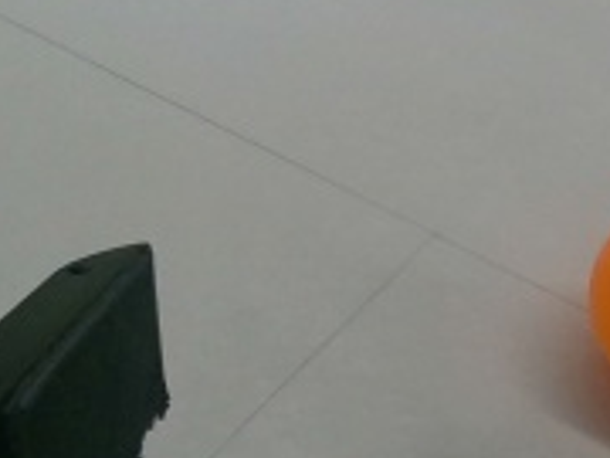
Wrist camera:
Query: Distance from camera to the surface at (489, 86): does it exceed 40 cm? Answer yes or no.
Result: no
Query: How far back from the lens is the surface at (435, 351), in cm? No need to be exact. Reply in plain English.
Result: The camera is separated from the surface at (435, 351) by 16 cm.
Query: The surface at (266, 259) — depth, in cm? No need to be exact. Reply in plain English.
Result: The depth of the surface at (266, 259) is 18 cm.
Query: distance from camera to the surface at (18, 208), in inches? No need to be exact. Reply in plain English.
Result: The surface at (18, 208) appears at a camera distance of 8 in.
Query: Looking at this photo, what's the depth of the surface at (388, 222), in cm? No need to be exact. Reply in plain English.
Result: Along the camera's viewing axis, the surface at (388, 222) is 19 cm out.
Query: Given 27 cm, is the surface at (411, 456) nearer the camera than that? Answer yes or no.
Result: yes
